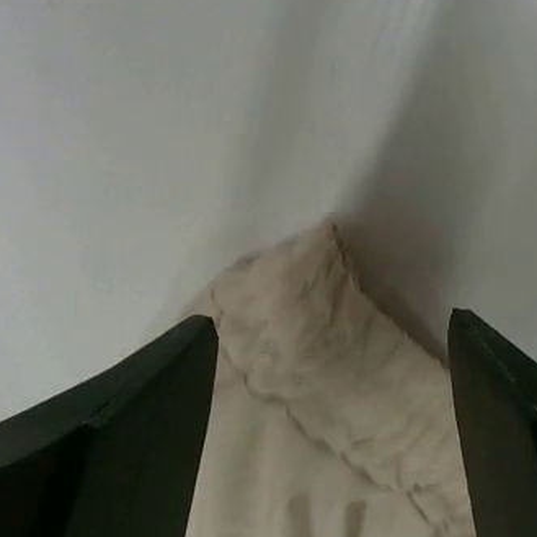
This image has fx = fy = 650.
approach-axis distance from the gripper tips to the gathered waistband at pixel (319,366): 2.4 centimetres.
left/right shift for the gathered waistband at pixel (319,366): Left by 0.6 centimetres.
